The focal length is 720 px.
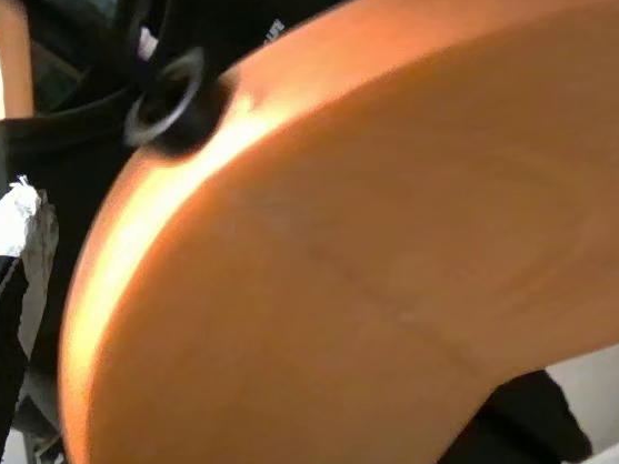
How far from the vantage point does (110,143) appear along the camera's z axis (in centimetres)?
43.2

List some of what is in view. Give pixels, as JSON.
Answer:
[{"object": "wooden hanger", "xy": [450, 222]}]

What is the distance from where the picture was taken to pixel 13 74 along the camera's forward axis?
39.9cm

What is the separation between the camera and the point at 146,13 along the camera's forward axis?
46.2 centimetres

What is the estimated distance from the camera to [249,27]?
0.488 m
